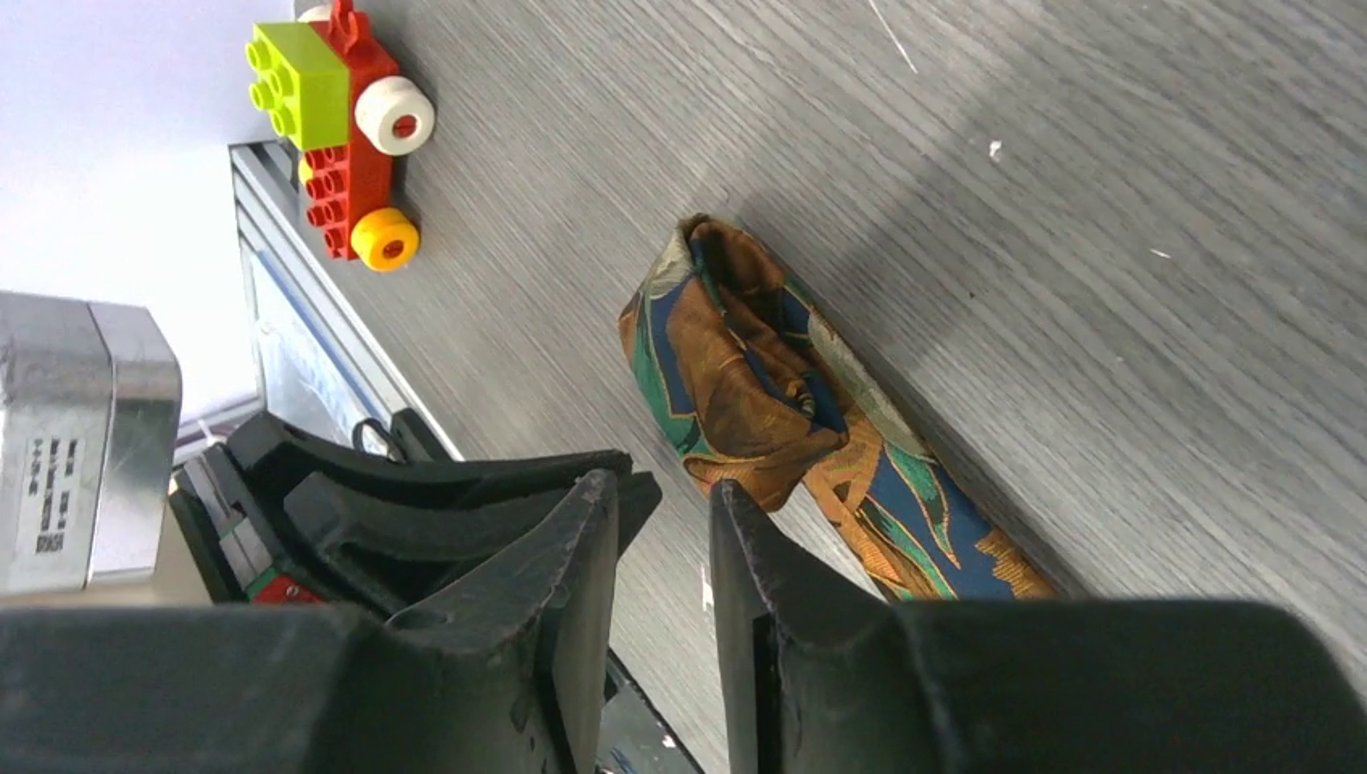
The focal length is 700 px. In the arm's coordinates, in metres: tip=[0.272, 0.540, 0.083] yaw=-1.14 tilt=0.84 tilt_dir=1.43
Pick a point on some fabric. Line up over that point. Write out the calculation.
Fabric: pixel (776, 415)
Going straight down, the gripper lands at: (721, 444)
Error right in the picture ≈ 0.012 m
Error up in the picture ≈ 0.011 m
Picture right, in the arm's axes = (cos(yaw), sin(yaw)) = (cos(-1.14), sin(-1.14)) = (0.418, -0.909)
Picture up, in the arm's axes = (-sin(yaw), cos(yaw)) = (0.909, 0.418)
Move = error right · picture right + error up · picture up = 0.012 · (0.418, -0.909) + 0.011 · (0.909, 0.418) = (0.015, -0.006) m
New position = tip + move = (0.272, 0.540) + (0.015, -0.006) = (0.287, 0.534) m
Distance to move = √(0.015² + (-0.006)²) = 0.016 m
Lined up before the move (within 0.02 m)? 0.016 < 0.02, so yes
